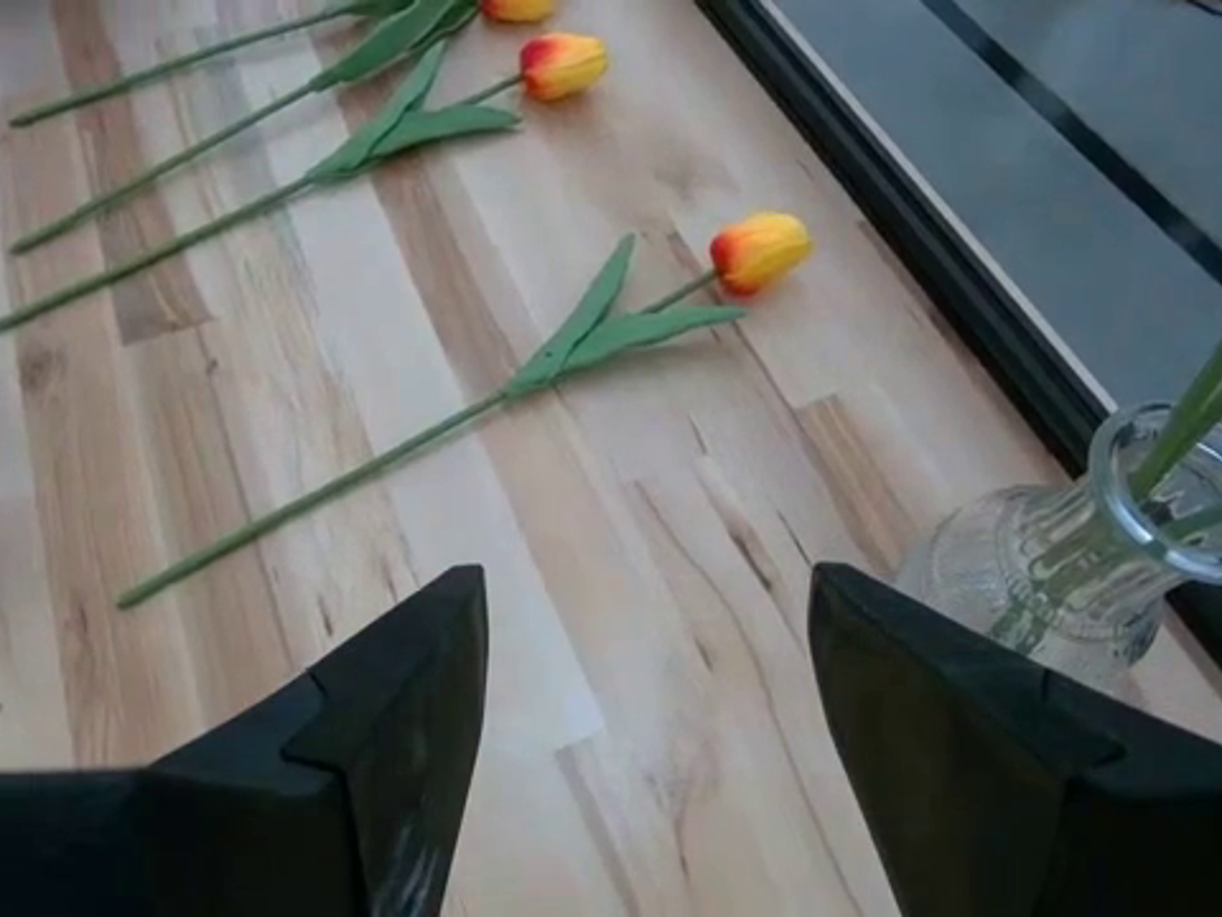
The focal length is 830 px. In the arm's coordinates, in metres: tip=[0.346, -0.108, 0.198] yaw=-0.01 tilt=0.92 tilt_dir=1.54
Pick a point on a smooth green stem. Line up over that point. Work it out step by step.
Smooth green stem: at (243, 536)
Spot straight below the gripper: (586, 832)
Error right in the image ≈ -0.135 m
Error up in the image ≈ 0.105 m
Image right, in the arm's axes = (cos(yaw), sin(yaw)) = (cos(-0.01), sin(-0.01)) = (1.000, -0.010)
Image up, in the arm's axes = (-sin(yaw), cos(yaw)) = (0.010, 1.000)
Move = error right × image right + error up × image up = -0.135 × (1.000, -0.010) + 0.105 × (0.010, 1.000) = (-0.134, 0.106) m
New position = tip + move = (0.346, -0.108) + (-0.134, 0.106) = (0.212, -0.002) m
Length of the move = √((-0.134)² + 0.106²) = 0.171 m
Lined up already (within 0.02 m)? 0.171 ≥ 0.02, so no
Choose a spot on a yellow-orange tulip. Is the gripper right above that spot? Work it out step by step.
Yellow-orange tulip: at (762, 245)
Spot straight below the gripper: (586, 832)
Error right in the image ≈ 0.078 m
Error up in the image ≈ 0.237 m
Image right, in the arm's axes = (cos(yaw), sin(yaw)) = (cos(-0.01), sin(-0.01)) = (1.000, -0.010)
Image up, in the arm's axes = (-sin(yaw), cos(yaw)) = (0.010, 1.000)
Move = error right × image right + error up × image up = 0.078 × (1.000, -0.010) + 0.237 × (0.010, 1.000) = (0.080, 0.236) m
New position = tip + move = (0.346, -0.108) + (0.080, 0.236) = (0.426, 0.128) m
Length of the move = √(0.080² + 0.236²) = 0.249 m
Lined up (within 0.02 m)? 0.249 ≥ 0.02, so no
